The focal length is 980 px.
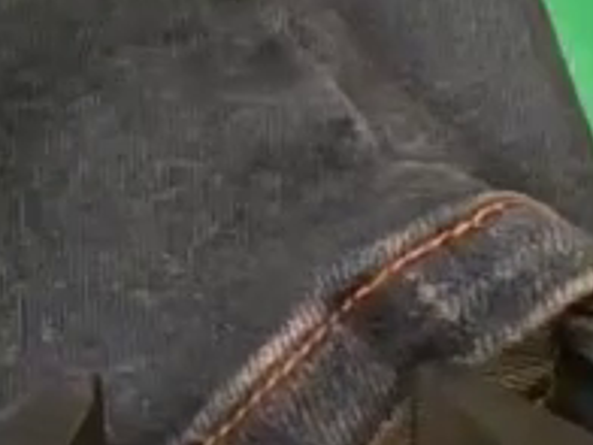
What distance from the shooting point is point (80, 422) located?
8.7 centimetres

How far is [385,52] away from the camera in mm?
156

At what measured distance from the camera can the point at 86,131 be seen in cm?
14.5

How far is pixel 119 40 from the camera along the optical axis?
14.9cm

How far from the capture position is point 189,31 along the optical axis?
0.150 m

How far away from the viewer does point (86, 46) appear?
5.84 inches

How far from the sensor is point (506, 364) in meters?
0.121

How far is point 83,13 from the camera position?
0.490 ft
